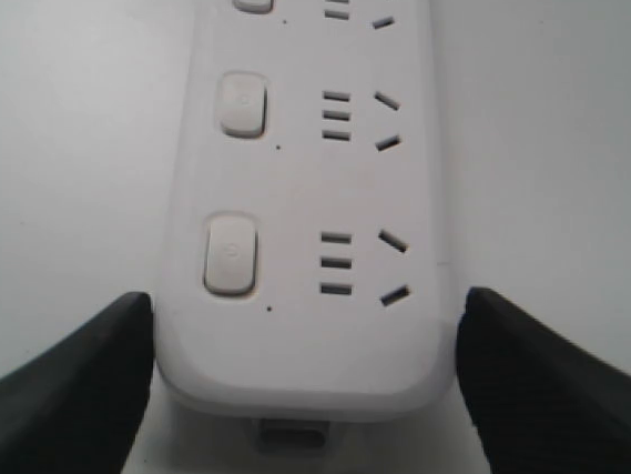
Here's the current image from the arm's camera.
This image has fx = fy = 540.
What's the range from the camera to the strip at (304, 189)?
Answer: Around 12.9 cm
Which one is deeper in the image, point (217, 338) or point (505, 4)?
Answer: Point (505, 4)
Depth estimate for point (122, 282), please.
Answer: Around 15.2 cm
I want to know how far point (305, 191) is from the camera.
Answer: Around 12.9 cm
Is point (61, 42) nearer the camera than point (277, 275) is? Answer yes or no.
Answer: No
